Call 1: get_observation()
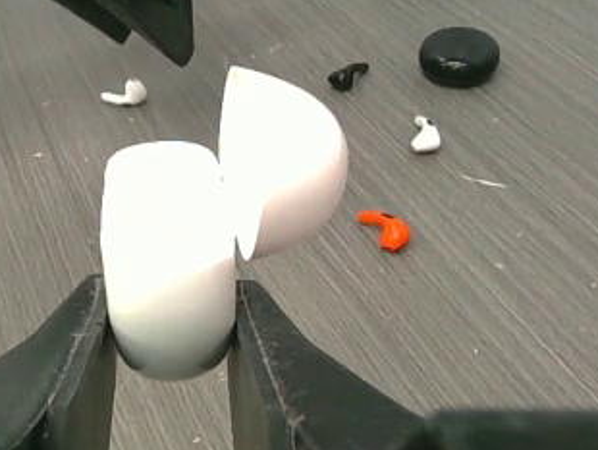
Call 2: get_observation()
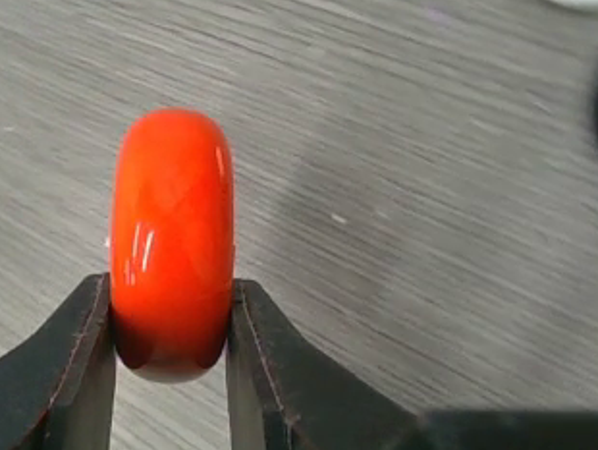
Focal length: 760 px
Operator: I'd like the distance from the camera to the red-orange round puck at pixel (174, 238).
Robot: 0.117 m.
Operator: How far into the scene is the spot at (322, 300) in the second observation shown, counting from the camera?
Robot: 0.213 m.
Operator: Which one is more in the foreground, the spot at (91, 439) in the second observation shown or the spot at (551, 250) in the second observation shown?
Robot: The spot at (91, 439) in the second observation shown.
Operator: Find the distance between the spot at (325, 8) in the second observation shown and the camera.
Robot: 0.228 m.
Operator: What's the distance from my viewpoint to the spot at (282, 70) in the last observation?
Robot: 0.228 m.
